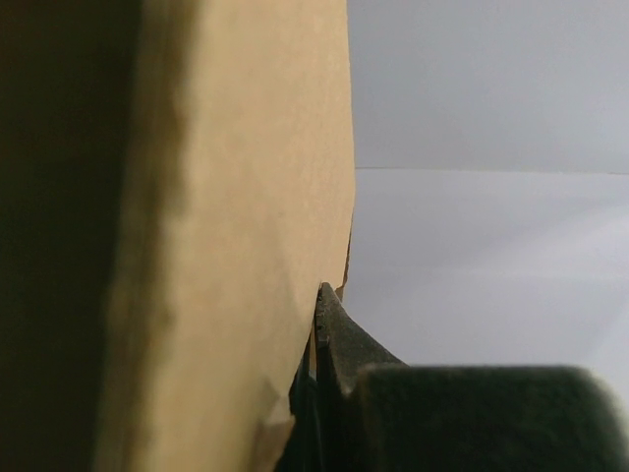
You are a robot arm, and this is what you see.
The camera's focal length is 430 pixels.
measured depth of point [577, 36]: 62 cm.
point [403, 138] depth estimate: 85 cm.
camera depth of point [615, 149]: 86 cm.
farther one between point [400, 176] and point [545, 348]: Point [400, 176].
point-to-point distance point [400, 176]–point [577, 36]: 41 cm.
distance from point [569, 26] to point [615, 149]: 38 cm.
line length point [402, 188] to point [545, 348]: 42 cm.
